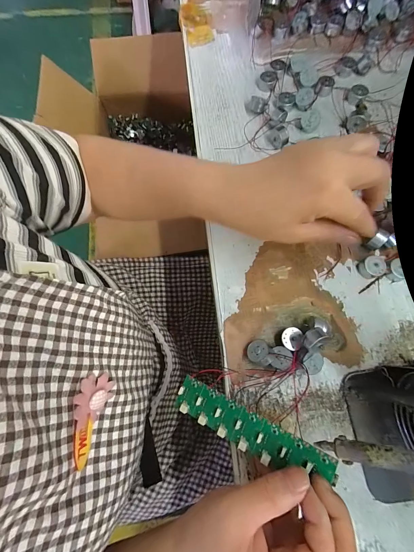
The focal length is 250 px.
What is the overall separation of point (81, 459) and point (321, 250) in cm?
29.8

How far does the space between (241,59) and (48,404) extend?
48.9 cm

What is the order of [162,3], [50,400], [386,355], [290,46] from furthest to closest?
[162,3] > [290,46] > [386,355] > [50,400]

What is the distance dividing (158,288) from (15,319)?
0.318m

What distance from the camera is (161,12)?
53.82 inches

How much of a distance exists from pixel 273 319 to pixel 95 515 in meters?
0.219

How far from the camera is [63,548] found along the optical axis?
6.45 inches

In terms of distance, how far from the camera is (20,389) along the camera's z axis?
0.504 ft

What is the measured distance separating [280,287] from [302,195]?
0.135 m

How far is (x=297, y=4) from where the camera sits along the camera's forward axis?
383mm

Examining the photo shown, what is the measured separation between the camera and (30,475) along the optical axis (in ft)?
0.465

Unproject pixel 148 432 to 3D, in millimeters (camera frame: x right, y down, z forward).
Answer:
(-80, 213, 341)

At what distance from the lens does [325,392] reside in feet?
0.829

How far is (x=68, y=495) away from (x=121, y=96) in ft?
2.683

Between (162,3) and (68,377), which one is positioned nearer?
(68,377)

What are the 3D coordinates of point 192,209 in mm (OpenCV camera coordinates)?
(-13, -57, 216)

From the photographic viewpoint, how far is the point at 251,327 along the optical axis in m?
0.271

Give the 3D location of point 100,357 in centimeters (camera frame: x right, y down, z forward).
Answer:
(-8.7, 6.7, 20.4)

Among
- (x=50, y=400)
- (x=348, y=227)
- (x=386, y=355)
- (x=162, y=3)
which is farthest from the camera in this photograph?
(x=162, y=3)

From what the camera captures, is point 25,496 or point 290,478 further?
point 290,478

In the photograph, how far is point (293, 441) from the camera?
200mm

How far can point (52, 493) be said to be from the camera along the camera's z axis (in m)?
0.159

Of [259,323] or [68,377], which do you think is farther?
[259,323]
